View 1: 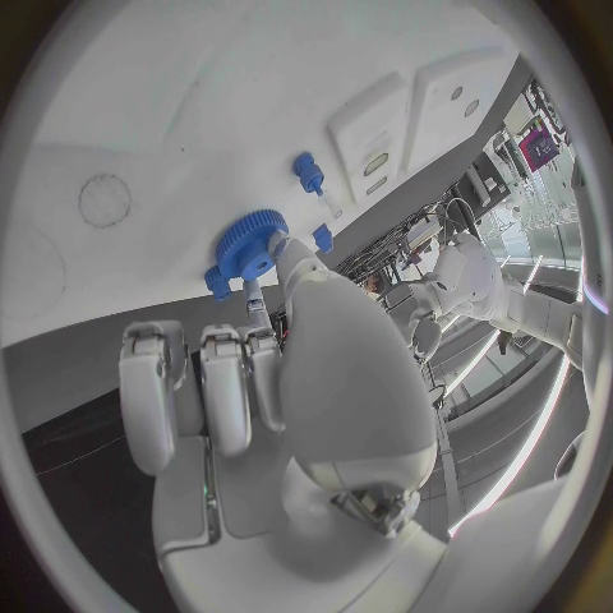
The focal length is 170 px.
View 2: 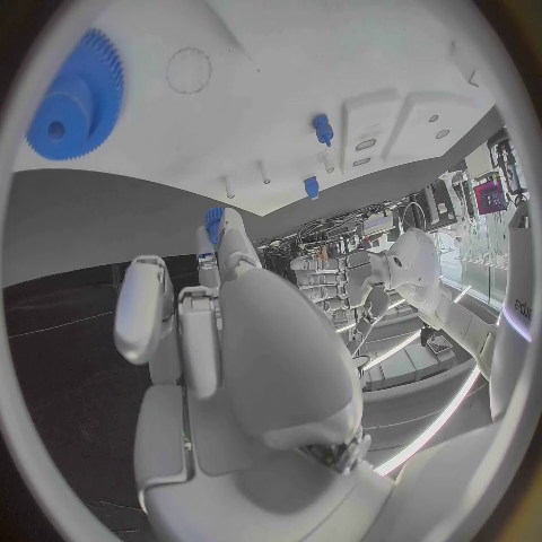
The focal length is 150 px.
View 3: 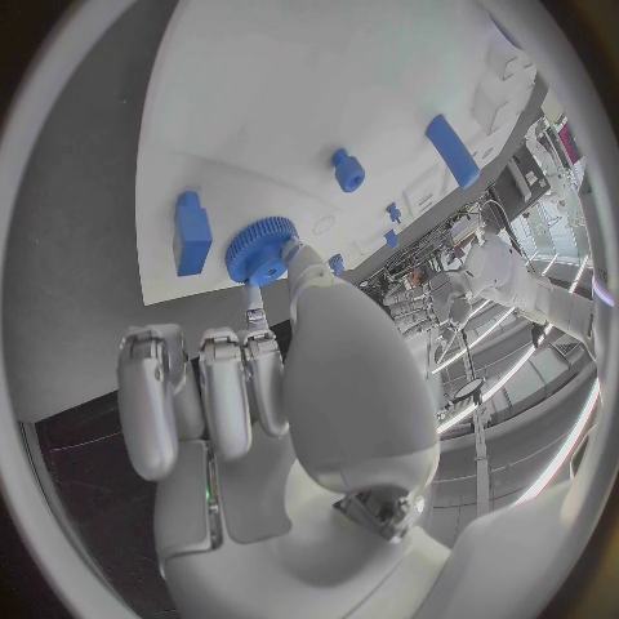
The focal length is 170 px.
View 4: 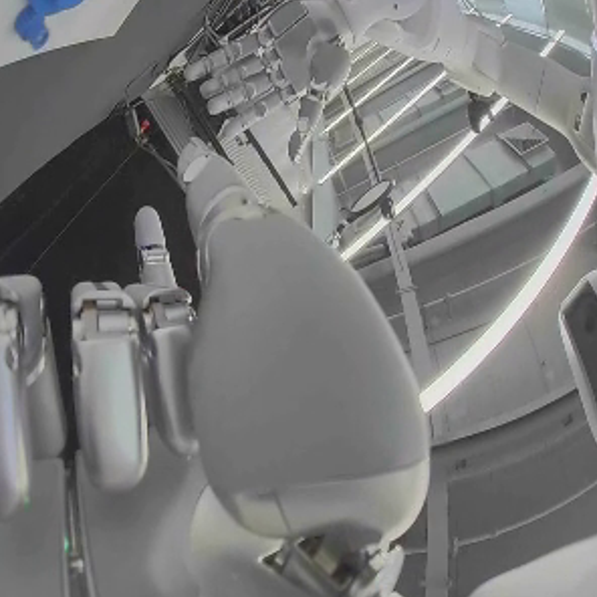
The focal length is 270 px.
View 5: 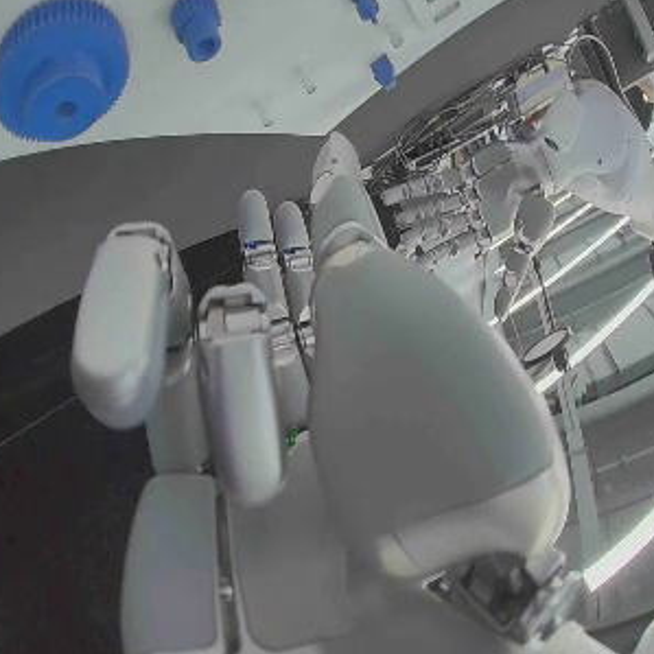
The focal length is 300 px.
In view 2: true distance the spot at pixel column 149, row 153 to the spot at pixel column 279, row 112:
9 cm
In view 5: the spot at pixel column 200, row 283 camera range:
80 cm
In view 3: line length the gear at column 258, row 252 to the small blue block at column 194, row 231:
6 cm
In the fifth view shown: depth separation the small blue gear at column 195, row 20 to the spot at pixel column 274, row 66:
7 cm
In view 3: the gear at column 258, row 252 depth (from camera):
12 cm
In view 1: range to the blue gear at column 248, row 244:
11 cm
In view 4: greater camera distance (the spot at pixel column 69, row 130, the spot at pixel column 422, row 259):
The spot at pixel column 422, row 259
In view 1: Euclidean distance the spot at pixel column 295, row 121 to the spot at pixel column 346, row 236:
26 cm
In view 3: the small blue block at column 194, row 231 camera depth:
6 cm
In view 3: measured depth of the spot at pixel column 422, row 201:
19 cm
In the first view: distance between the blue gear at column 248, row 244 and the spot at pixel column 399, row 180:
19 cm
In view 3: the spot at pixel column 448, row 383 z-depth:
336 cm
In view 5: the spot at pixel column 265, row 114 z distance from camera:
22 cm
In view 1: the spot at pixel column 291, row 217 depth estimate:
14 cm
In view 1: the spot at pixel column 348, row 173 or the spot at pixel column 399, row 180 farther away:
The spot at pixel column 399, row 180
